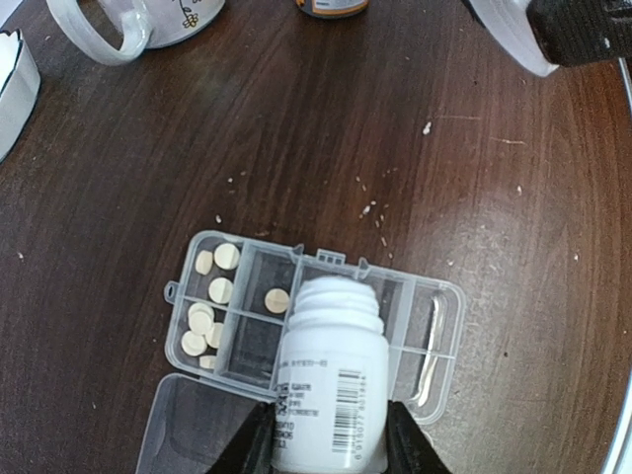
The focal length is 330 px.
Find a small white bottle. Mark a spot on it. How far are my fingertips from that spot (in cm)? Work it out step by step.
Where the fingertips would meet: at (328, 419), depth ≈ 9.3 cm
Small white bottle: at (332, 402), depth ≈ 7.5 cm
Forward = object depth - fingertip depth = 7.5 - 9.3 = -1.8 cm
Right of the fingertips ≈ 0.1 cm
Down from the fingertips ≈ -1.5 cm
Straight-line distance = √(forward² + right² + down²) = √((-1.8)² + 0.1² + (-1.5)²) = 2.3 cm
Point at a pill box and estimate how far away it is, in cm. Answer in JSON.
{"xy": [422, 310], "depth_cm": 15.2}
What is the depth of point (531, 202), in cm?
16.7
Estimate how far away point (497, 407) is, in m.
0.144
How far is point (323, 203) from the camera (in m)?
0.166
